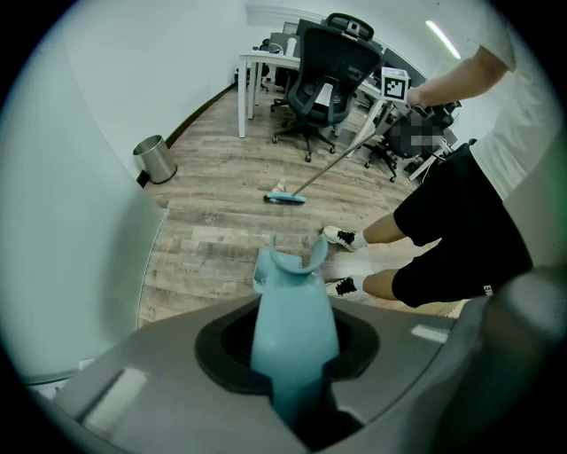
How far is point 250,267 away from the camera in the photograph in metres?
0.682

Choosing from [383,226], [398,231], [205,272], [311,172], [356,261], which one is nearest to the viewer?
[398,231]

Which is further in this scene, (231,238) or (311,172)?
(311,172)

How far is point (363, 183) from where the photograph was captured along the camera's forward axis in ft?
3.849

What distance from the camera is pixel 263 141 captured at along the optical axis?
1168 millimetres

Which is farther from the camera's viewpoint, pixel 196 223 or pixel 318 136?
pixel 318 136

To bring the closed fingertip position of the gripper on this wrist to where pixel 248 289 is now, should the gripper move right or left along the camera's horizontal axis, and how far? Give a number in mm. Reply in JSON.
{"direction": "left", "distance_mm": 183}

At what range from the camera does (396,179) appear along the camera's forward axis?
4.554ft

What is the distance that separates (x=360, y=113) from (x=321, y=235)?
4.000 meters

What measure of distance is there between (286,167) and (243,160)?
0.365 m

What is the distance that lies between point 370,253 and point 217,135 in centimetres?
174.0

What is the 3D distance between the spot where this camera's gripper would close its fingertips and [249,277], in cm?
61.7

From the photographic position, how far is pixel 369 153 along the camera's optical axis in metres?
1.513

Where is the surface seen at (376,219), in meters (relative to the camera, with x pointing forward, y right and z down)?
(0.998, 0.804, -0.062)

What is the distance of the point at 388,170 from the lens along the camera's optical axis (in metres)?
1.436

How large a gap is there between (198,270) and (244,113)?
4.164ft

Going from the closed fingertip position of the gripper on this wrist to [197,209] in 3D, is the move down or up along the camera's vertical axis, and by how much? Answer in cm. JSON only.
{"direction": "up", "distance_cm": 16.2}

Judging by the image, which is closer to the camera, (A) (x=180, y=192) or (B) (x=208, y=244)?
(B) (x=208, y=244)

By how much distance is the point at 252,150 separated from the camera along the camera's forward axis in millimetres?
1082

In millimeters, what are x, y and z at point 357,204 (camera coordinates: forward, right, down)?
(1024, 627, -188)

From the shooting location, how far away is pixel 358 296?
27.88 inches

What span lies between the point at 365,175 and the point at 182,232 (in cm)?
168.8

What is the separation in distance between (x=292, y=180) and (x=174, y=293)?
1.063 metres

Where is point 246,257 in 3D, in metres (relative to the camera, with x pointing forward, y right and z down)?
(0.700, -0.196, 0.168)

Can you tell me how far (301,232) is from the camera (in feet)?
2.696

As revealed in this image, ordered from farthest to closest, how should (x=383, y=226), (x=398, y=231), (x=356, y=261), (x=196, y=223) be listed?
1. (x=356, y=261)
2. (x=196, y=223)
3. (x=383, y=226)
4. (x=398, y=231)

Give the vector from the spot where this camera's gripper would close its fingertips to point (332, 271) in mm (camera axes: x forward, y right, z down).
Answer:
(640, 292, 218)
